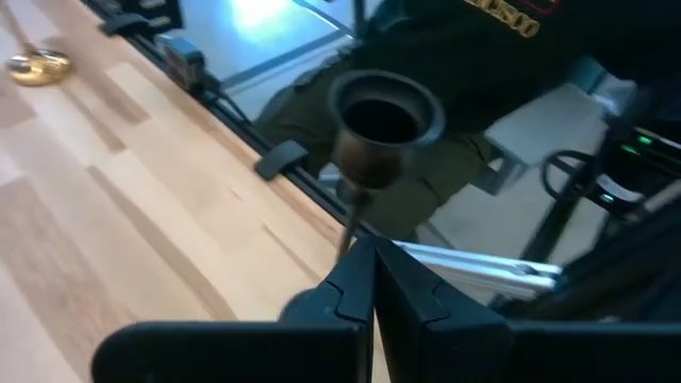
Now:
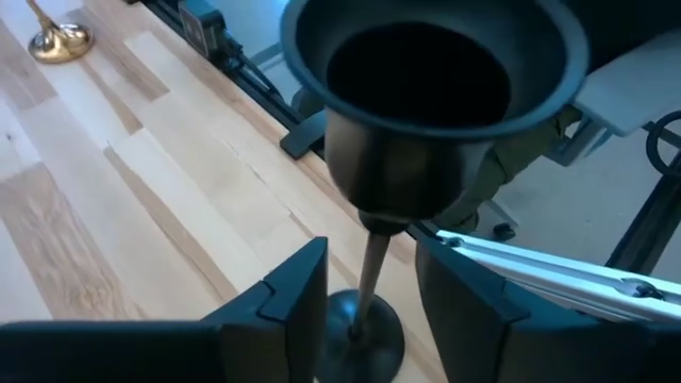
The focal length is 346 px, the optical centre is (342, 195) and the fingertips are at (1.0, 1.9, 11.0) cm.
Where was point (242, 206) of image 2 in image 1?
[221, 221]
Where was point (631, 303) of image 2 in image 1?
[519, 280]
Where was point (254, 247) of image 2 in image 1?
[233, 254]
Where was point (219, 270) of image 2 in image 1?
[201, 274]
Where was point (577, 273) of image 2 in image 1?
[486, 264]
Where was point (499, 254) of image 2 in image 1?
[432, 254]
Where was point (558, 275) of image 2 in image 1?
[472, 266]
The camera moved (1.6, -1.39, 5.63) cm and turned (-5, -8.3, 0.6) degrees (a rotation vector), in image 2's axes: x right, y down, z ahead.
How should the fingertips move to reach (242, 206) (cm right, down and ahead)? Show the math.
Same point in image 1: (221, 221)
Lens distortion: small
Without the rotation = (221, 221) rotated by (5, 8.3, -0.6) degrees = (275, 191)
Disparity in x = 275 - 242 = 33 px
Pixels from centre = 275 - 342 = -67 px
Depth = (focal length × move right - pixels from centre × move ahead) / disparity = (346 × 1.6 - (-67) × 5.63) / 33 = (553.6 - (-377.21)) / 33 = 930.81 / 33 = 28.2 cm
Right of the camera ≈ -8.3 cm
Down from the camera ≈ 1.0 cm
Offset = (right, down, depth) - fingertips = (-8.3, 1.0, 28.2) - (1.0, 1.9, 11.0) = (-9.3, -0.9, 17.2) cm
If I closed now, would that point be between the fingertips? no
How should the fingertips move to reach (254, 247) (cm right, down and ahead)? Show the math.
Same point in image 1: (233, 254)
Lens distortion: small
Without the rotation = (233, 254) rotated by (5, 8.3, -0.6) degrees = (287, 223)
Disparity in x = 287 - 254 = 33 px
Pixels from centre = 287 - 342 = -55 px
Depth = (focal length × move right - pixels from centre × move ahead) / disparity = (346 × 1.6 - (-55) × 5.63) / 33 = (553.6 - (-309.65)) / 33 = 863.25 / 33 = 26.2 cm
Right of the camera = (x - centre x) × depth / focal length = (254 - 342) × 26.2 / 346 = -6.7 cm
Down from the camera = (y - centre y) × depth / focal length = (247 - 195) × 26.2 / 346 = 3.9 cm
Offset = (right, down, depth) - fingertips = (-6.7, 3.9, 26.2) - (1.0, 1.9, 11.0) = (-7.7, 2.0, 15.2) cm
If I closed now, would that point be between the fingertips? no
